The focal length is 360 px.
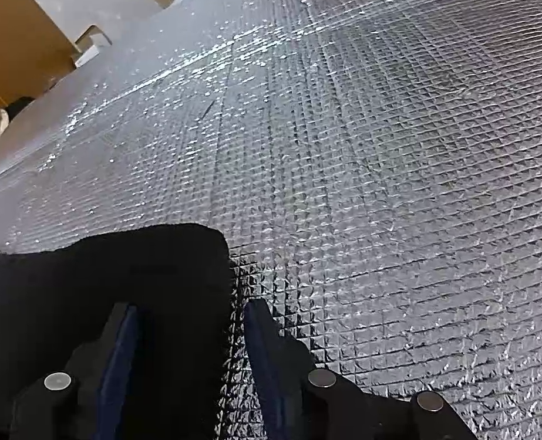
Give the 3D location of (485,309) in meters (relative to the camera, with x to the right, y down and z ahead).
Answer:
(0.071, 0.028, 0.099)

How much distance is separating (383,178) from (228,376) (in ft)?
0.324

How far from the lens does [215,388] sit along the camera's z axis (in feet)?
0.382

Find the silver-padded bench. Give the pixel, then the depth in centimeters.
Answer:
[400,142], 15.4 centimeters

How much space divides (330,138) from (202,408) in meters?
0.131

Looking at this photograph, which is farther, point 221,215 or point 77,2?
point 77,2

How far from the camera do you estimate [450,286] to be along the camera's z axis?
0.359 ft

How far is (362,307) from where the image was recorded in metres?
0.119

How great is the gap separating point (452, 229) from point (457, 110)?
6.6 cm

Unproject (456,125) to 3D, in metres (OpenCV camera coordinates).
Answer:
(0.086, -0.041, 0.146)

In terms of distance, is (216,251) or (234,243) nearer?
(216,251)

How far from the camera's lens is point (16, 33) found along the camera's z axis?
3.454ft

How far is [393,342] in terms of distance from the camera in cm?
10.7

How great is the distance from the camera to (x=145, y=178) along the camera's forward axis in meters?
0.220

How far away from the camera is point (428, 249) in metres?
0.120

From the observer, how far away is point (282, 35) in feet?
0.879

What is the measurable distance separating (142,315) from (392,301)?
0.292ft

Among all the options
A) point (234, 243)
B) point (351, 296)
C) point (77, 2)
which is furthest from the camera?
point (77, 2)
